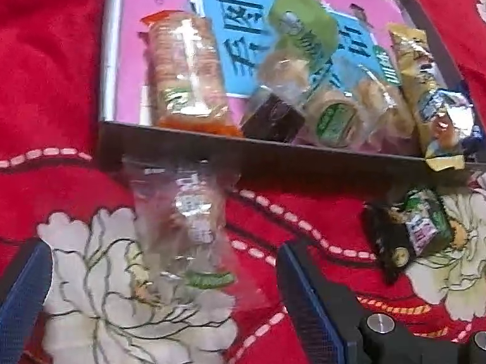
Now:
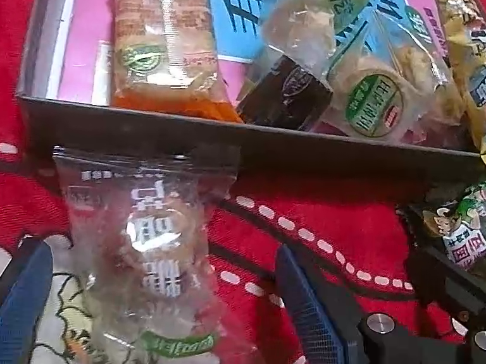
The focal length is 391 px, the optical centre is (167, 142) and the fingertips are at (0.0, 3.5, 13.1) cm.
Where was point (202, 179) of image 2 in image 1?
[219, 176]
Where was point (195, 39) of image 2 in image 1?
[211, 83]
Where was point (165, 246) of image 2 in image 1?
[201, 212]
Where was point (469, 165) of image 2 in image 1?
[416, 167]
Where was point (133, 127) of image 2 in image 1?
[172, 141]
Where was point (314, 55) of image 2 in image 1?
[292, 92]
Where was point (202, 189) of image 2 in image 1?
[219, 183]
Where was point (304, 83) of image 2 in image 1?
[284, 112]
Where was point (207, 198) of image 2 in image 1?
[222, 189]
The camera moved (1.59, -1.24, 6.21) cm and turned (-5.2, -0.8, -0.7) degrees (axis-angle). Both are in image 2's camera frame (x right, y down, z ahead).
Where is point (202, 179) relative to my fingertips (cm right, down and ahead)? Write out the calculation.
Same point in image 1: (219, 176)
Lens distortion: small
Without the rotation = (219, 176) rotated by (5.2, 0.8, 0.7) degrees = (224, 141)
Shift in y = 141 − 179 = -38 px
Pixels from centre = 141 − 142 = -1 px
Depth = (focal length × move down − pixels from centre × move ahead) / shift = (391 × (-1.24) − (-1) × 6.21) / (-38) = (-484.84 − (-6.21)) / (-38) = -478.63 / (-38) = 12.6 cm
Right of the camera = (x − centre x) × depth / focal length = (202 − 167) × 12.6 / 391 = 1.1 cm
Down from the camera = (y − centre y) × depth / focal length = (179 − 142) × 12.6 / 391 = 1.2 cm
Offset = (right, down, depth) − fingertips = (1.1, 1.2, 12.6) − (0.0, 3.5, 13.1) = (1.1, -2.3, -0.5) cm
Between the fingers? no
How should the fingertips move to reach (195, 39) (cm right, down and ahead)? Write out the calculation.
Same point in image 1: (211, 83)
Lens distortion: small
Without the rotation = (211, 83) rotated by (5.2, 0.8, 0.7) degrees = (218, 47)
Shift in x = 218 − 195 = 23 px
Pixels from centre = 218 − 167 = 51 px
Depth = (focal length × move right − pixels from centre × move ahead) / shift = (391 × 1.59 − 51 × 6.21) / 23 = (621.69 − 316.71) / 23 = 304.98 / 23 = 13.3 cm
Right of the camera = (x − centre x) × depth / focal length = (195 − 167) × 13.3 / 391 = 1.0 cm
Down from the camera = (y − centre y) × depth / focal length = (39 − 142) × 13.3 / 391 = -3.5 cm
Offset = (right, down, depth) − fingertips = (1.0, -3.5, 13.3) − (0.0, 3.5, 13.1) = (1.0, -7.0, 0.2) cm
Between the fingers? no
